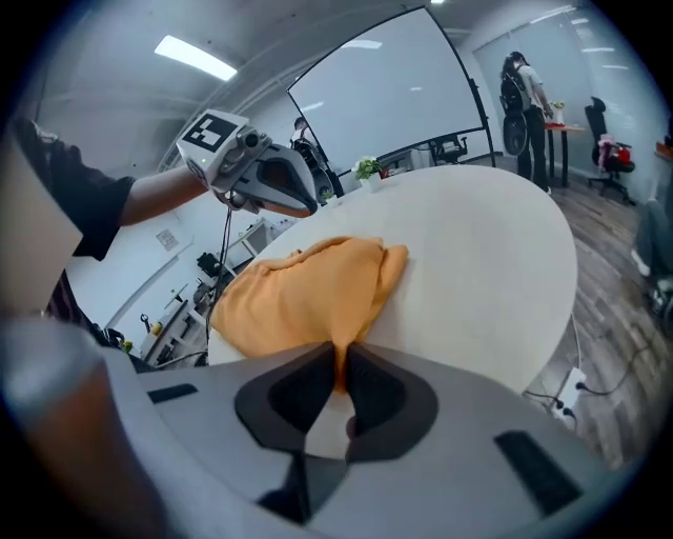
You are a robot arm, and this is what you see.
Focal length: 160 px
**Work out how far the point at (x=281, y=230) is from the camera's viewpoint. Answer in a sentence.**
The depth is 11.1 ft.

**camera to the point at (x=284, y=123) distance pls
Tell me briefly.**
About 7.5 ft.

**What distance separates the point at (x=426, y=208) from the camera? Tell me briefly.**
Looks like 1.0 ft.

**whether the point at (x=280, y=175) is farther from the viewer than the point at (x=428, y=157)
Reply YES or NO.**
NO.

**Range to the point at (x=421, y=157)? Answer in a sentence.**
I'd say 7.8 ft.

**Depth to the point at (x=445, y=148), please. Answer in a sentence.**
I'd say 6.9 ft.

